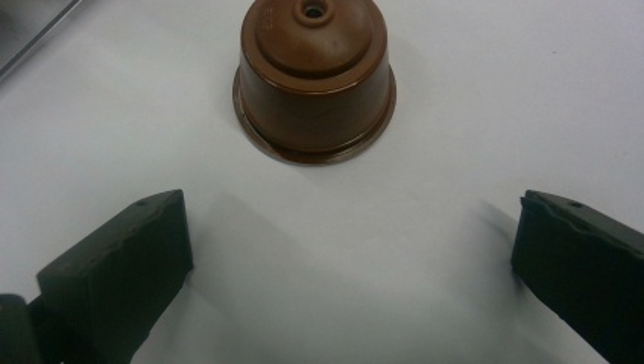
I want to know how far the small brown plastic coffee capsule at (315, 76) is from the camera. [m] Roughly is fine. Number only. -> 0.08
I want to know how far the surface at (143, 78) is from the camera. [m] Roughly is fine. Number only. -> 0.11
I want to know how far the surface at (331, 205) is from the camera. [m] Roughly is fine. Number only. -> 0.10
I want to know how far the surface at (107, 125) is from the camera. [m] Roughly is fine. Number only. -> 0.11
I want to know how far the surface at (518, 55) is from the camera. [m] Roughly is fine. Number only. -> 0.12
